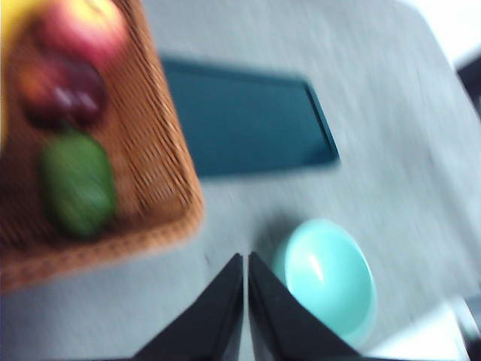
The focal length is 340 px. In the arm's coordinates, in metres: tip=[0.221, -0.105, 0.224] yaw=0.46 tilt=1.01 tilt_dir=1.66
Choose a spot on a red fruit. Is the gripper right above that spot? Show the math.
Red fruit: pixel (61, 88)
Going straight down, the gripper lands at: (120, 335)
Offset right in the image ~ -0.090 m
Offset up in the image ~ 0.157 m
Image right, in the arm's axes = (cos(yaw), sin(yaw)) = (cos(0.46), sin(0.46)) = (0.896, 0.444)
Image up, in the arm's axes = (-sin(yaw), cos(yaw)) = (-0.444, 0.896)
Move = offset right * image right + offset up * image up = -0.090 * (0.896, 0.444) + 0.157 * (-0.444, 0.896) = (-0.150, 0.101) m
New position = tip + move = (0.221, -0.105) + (-0.150, 0.101) = (0.071, -0.004) m
Distance to move = sqrt((-0.150)**2 + 0.101**2) = 0.181 m
Lined up (within 0.02 m)? 0.181 >= 0.02, so no
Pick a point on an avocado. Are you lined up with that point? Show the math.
Avocado: pixel (76, 174)
Going straight down, the gripper lands at: (120, 335)
Offset right in the image ~ -0.063 m
Offset up in the image ~ 0.094 m
Image right, in the arm's axes = (cos(yaw), sin(yaw)) = (cos(0.46), sin(0.46)) = (0.896, 0.444)
Image up, in the arm's axes = (-sin(yaw), cos(yaw)) = (-0.444, 0.896)
Move = offset right * image right + offset up * image up = -0.063 * (0.896, 0.444) + 0.094 * (-0.444, 0.896) = (-0.098, 0.056) m
New position = tip + move = (0.221, -0.105) + (-0.098, 0.056) = (0.123, -0.049) m
Distance to move = sqrt((-0.098)**2 + 0.056**2) = 0.113 m
Lined up (within 0.02 m)? 0.113 >= 0.02, so no
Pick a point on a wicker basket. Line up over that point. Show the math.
Wicker basket: pixel (159, 210)
Going straight down, the gripper lands at: (120, 335)
Offset right in the image ~ 0.009 m
Offset up in the image ~ 0.098 m
Image right, in the arm's axes = (cos(yaw), sin(yaw)) = (cos(0.46), sin(0.46)) = (0.896, 0.444)
Image up, in the arm's axes = (-sin(yaw), cos(yaw)) = (-0.444, 0.896)
Move = offset right * image right + offset up * image up = 0.009 * (0.896, 0.444) + 0.098 * (-0.444, 0.896) = (-0.035, 0.092) m
New position = tip + move = (0.221, -0.105) + (-0.035, 0.092) = (0.186, -0.013) m
Distance to move = sqrt((-0.035)**2 + 0.092**2) = 0.098 m
Already lined up (within 0.02 m)? 0.098 >= 0.02, so no
